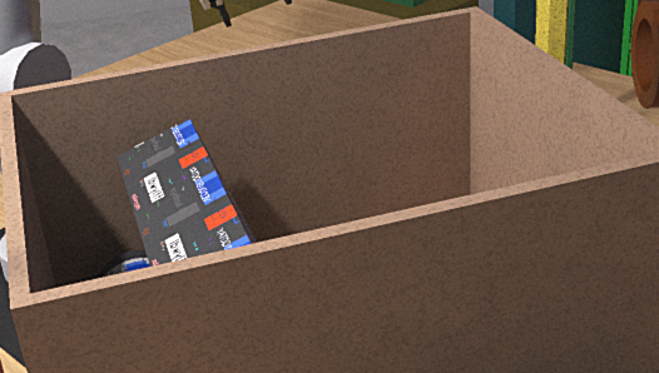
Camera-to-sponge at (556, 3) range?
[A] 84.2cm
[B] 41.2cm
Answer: A
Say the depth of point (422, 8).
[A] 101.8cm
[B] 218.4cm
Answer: B
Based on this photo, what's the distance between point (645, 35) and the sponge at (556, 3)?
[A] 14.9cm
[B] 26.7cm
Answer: B
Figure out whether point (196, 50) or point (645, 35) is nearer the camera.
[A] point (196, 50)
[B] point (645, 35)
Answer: B
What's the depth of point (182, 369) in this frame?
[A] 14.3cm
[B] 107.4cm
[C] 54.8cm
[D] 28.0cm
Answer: C
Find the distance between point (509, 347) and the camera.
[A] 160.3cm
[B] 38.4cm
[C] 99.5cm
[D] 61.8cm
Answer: D
